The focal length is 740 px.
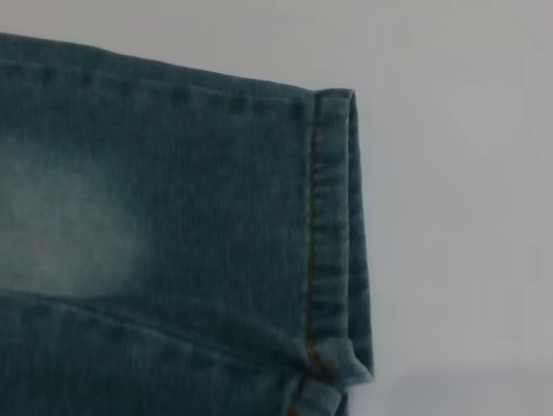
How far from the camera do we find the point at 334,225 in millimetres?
333

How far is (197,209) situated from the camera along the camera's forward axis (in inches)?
13.06

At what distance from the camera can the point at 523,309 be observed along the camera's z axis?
31.9cm

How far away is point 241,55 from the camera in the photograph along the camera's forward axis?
15.23 inches

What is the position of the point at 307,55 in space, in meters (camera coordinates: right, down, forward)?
(0.016, -0.080, 0.391)

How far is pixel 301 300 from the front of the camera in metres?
0.31

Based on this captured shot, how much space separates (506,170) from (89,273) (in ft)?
0.66

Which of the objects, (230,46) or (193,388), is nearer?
(193,388)

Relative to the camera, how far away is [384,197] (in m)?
0.35

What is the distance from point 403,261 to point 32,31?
8.71 inches

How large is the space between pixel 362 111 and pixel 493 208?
0.08 meters

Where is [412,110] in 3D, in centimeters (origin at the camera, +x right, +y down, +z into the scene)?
(6.9, -5.0, 37.6)

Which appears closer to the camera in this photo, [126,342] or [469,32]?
[126,342]

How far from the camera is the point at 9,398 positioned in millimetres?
267

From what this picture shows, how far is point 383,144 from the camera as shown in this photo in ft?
1.19

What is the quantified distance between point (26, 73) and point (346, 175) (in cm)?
16.3

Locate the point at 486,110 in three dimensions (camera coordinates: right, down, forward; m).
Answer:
(0.108, -0.050, 0.379)

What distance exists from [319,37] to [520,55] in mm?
110

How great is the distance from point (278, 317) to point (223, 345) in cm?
3.2

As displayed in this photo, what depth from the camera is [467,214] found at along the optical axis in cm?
34.4

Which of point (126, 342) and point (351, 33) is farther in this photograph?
point (351, 33)
